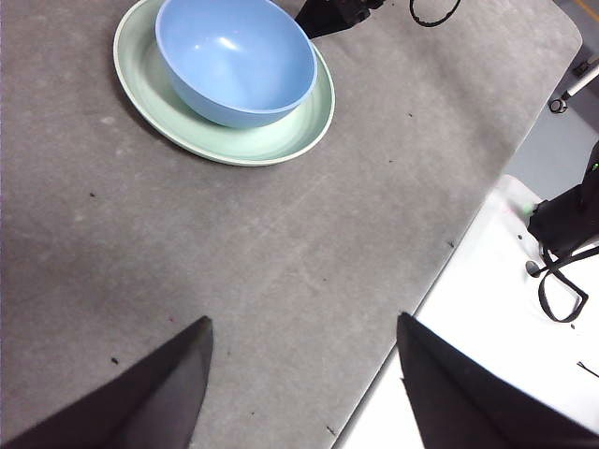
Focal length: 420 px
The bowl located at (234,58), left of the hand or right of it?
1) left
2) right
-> 1
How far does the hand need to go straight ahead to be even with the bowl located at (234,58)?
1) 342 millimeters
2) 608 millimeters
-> 1
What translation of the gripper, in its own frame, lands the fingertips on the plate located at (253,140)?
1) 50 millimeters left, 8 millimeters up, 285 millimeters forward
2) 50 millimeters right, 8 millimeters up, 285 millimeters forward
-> 1
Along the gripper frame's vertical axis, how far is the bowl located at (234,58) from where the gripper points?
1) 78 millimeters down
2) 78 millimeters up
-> 2
